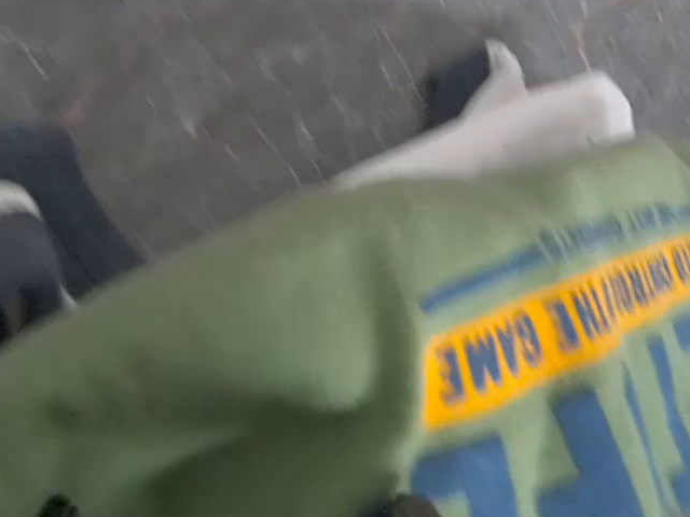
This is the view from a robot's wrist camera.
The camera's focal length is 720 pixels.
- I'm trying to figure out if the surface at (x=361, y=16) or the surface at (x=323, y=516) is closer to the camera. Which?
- the surface at (x=323, y=516)
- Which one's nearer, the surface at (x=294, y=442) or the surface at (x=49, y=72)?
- the surface at (x=294, y=442)
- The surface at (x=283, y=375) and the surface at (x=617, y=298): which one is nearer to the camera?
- the surface at (x=283, y=375)
